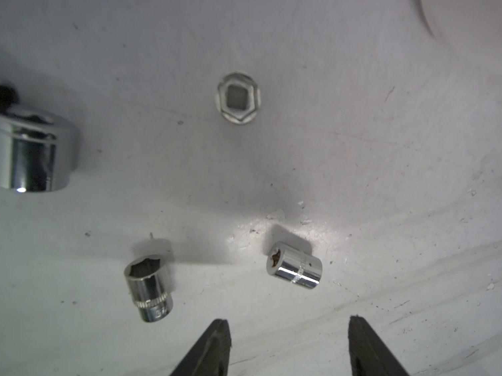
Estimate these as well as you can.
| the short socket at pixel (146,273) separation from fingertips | 6.1 cm |
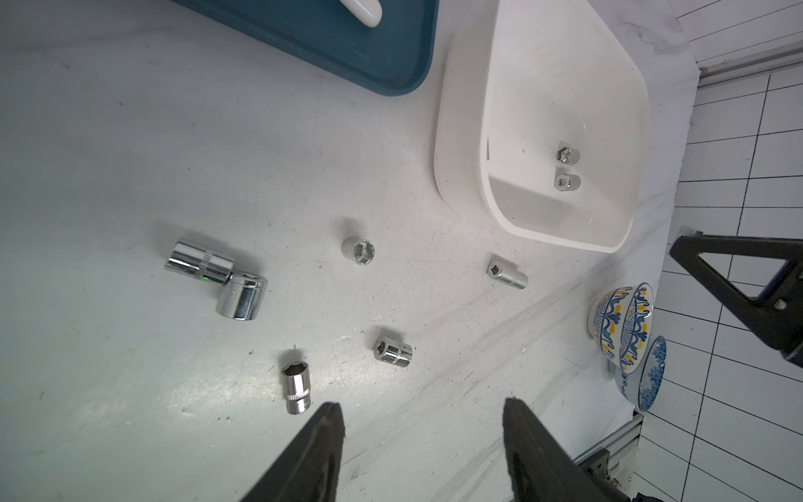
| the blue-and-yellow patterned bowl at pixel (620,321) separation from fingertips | 37.9 cm |
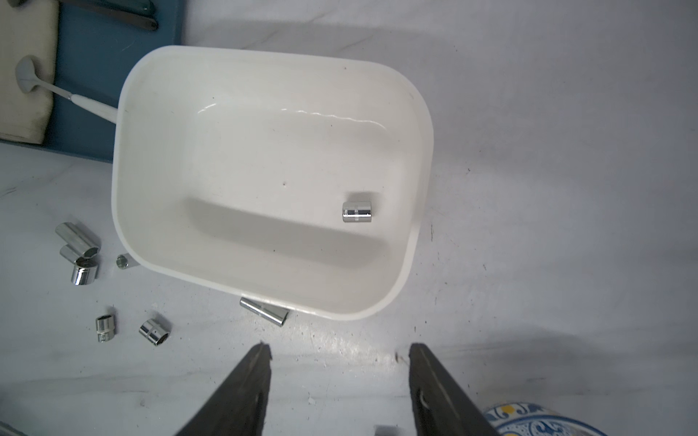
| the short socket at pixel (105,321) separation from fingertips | 33.4 cm |
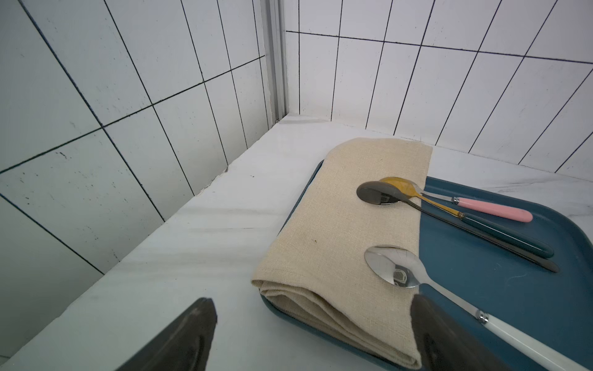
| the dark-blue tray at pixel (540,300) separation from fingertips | 23.9 cm |
